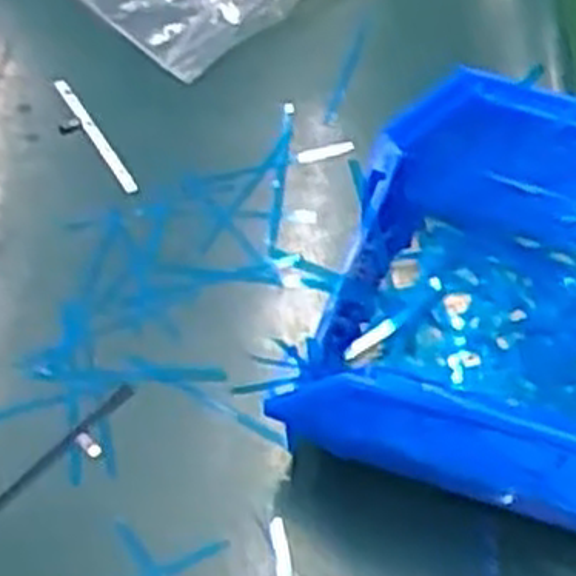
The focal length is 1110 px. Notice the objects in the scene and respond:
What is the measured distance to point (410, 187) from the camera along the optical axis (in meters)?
0.358

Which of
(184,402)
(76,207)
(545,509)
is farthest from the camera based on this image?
(76,207)

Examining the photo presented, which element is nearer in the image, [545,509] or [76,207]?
[545,509]

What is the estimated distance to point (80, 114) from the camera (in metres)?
0.414

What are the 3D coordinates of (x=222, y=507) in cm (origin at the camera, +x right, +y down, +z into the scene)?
(-1.9, 6.3, 32.8)

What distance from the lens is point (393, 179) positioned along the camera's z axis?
0.356 m

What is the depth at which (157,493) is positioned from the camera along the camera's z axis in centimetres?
33.3

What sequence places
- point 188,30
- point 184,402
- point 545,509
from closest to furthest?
point 545,509 < point 184,402 < point 188,30

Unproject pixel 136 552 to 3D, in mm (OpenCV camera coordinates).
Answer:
(-42, 74, 325)

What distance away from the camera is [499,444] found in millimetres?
283

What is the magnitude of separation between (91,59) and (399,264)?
0.154m

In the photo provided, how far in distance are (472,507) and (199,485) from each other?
79mm

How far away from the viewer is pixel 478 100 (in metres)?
0.323

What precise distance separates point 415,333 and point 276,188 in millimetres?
86

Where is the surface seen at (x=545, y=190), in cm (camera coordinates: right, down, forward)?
(7.9, -3.0, 33.6)

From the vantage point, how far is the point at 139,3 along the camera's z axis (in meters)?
0.439

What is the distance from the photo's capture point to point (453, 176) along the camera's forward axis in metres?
0.347

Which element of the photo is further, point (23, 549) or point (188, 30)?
point (188, 30)

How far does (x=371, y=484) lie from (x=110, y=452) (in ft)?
0.258

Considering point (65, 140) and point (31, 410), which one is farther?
point (65, 140)

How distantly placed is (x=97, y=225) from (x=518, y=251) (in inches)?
5.64

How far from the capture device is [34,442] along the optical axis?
34.5cm

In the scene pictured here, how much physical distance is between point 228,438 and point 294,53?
0.545 ft
